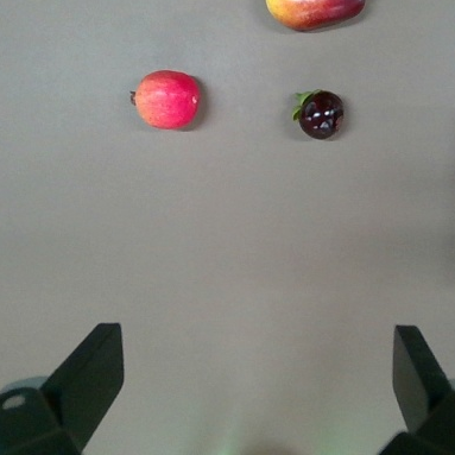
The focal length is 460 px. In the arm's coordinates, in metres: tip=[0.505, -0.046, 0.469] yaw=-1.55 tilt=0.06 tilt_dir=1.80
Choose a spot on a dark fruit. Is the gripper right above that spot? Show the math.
Dark fruit: pixel (318, 113)
Going straight down, the gripper lands at: (300, 185)
Error right in the image ≈ 0.025 m
Error up in the image ≈ 0.097 m
Image right, in the arm's axes = (cos(yaw), sin(yaw)) = (cos(-1.55), sin(-1.55)) = (0.021, -1.000)
Image up, in the arm's axes = (-sin(yaw), cos(yaw)) = (1.000, 0.021)
Move = error right * image right + error up * image up = 0.025 * (0.021, -1.000) + 0.097 * (1.000, 0.021) = (0.098, -0.023) m
Target = tip + move = (0.505, -0.046) + (0.098, -0.023) = (0.603, -0.069) m
Length of the move = sqrt(0.098^2 + (-0.023)^2) = 0.101 m
Lined up (within 0.02 m)? 0.101 >= 0.02, so no
